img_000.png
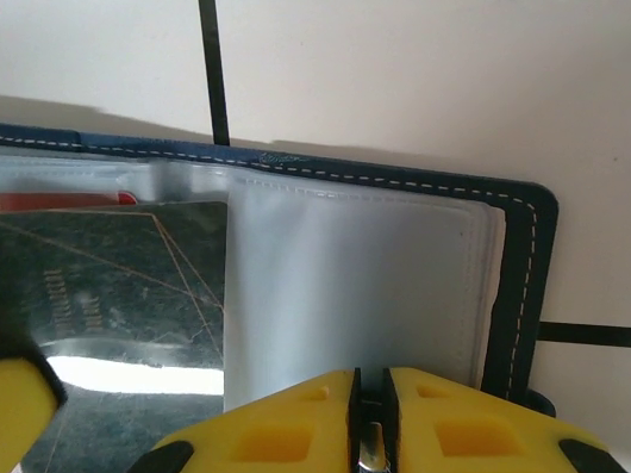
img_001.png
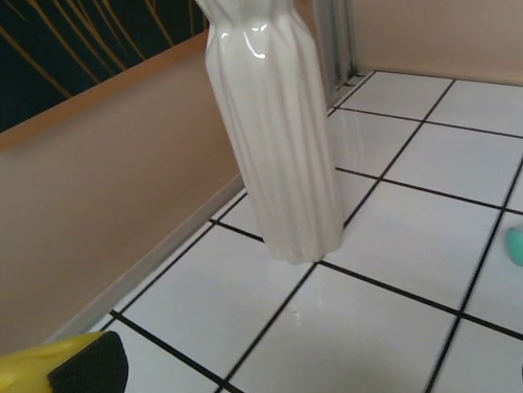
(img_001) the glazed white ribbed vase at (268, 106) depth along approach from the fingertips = 5.5 inches.
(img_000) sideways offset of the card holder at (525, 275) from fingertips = 1.1 inches right.
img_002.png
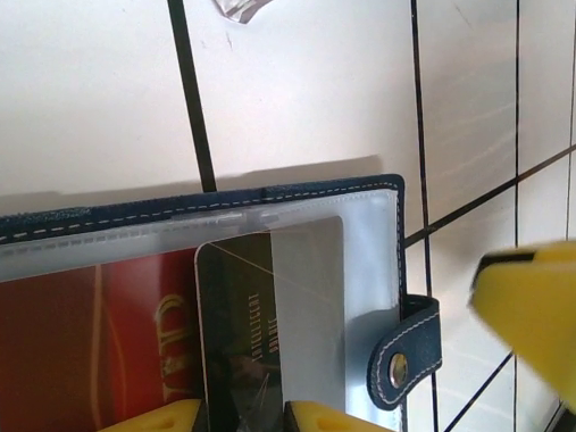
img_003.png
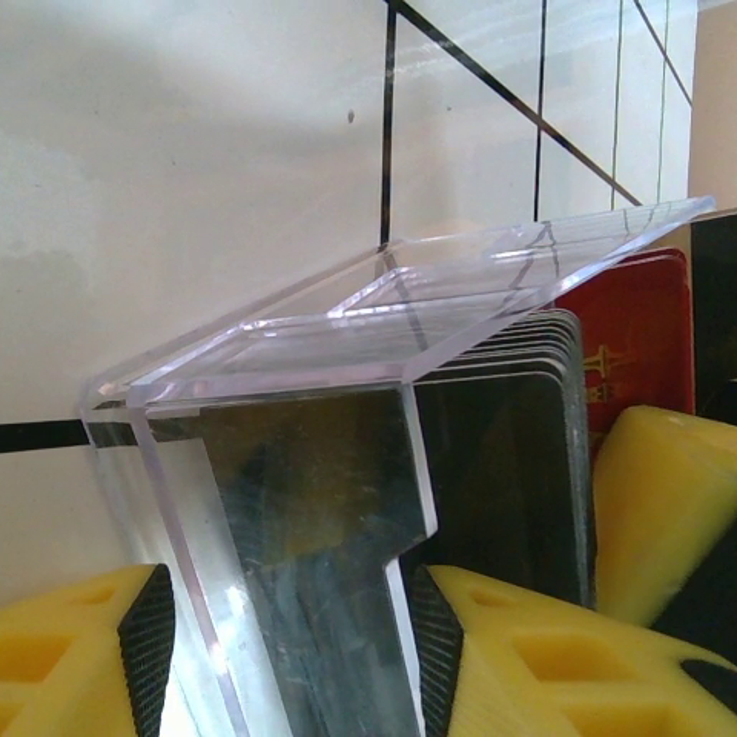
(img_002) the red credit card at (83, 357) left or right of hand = Left.
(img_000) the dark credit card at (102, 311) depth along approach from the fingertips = 0.5 inches.
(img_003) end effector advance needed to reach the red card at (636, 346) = 1.1 inches.
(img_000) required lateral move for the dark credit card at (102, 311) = Left.
